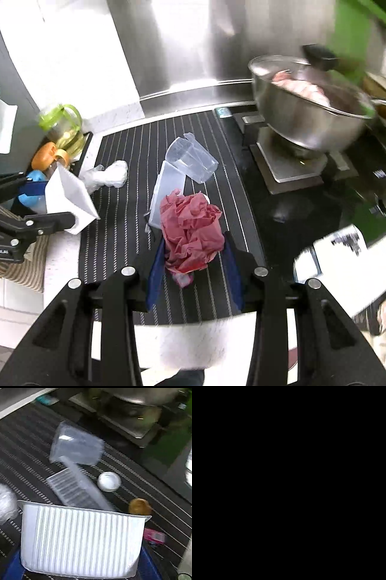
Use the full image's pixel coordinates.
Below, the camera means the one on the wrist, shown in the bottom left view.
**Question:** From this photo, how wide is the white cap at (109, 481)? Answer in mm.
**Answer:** 40 mm

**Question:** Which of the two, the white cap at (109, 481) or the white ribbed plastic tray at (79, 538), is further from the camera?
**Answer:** The white cap

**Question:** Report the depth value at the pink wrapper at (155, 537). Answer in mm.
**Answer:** 243 mm

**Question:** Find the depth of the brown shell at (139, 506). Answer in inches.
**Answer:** 10.9 in

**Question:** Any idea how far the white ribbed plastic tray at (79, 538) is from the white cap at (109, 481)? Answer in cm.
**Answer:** 20.3 cm

